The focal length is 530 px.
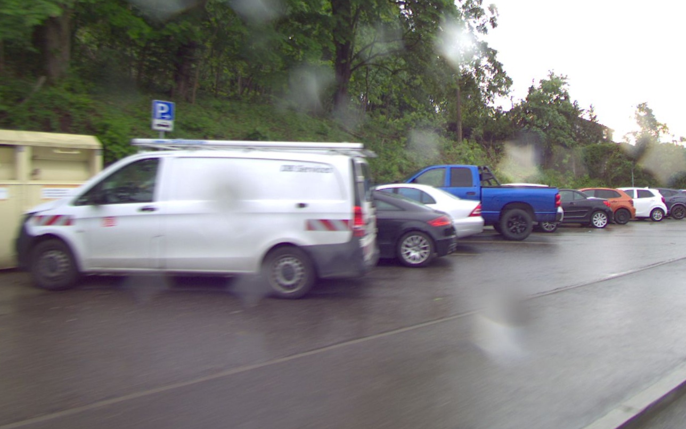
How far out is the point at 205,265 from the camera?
6.96 metres

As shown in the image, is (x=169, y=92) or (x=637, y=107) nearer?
(x=169, y=92)

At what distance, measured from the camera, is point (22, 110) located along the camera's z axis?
12371mm

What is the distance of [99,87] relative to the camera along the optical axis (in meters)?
19.0

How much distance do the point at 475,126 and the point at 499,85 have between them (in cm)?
379

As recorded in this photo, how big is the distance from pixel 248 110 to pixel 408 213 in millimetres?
13403

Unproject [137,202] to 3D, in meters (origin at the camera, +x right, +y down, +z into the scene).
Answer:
(-2.65, -0.16, 7.01)

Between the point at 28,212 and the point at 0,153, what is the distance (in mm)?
2051

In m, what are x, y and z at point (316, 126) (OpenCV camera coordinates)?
(-1.09, -3.54, 22.00)

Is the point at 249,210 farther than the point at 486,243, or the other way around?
the point at 486,243

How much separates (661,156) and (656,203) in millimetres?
9843

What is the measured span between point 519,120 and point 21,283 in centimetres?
3647

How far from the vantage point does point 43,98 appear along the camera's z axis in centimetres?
1376

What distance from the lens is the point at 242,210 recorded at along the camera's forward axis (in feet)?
22.4

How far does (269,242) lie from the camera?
6770 mm

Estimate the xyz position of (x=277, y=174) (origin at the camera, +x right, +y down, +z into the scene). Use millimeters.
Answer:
(-826, -496, 6833)

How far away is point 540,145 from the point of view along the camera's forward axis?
3713 centimetres

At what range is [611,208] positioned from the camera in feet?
68.1

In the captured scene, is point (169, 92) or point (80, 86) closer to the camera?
point (80, 86)

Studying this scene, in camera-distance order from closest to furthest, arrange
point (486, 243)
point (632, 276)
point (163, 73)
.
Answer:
point (632, 276)
point (486, 243)
point (163, 73)

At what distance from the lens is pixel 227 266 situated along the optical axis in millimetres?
6916

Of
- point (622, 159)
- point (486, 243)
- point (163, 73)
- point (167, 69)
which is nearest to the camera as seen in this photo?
point (486, 243)

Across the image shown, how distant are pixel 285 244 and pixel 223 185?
109 cm
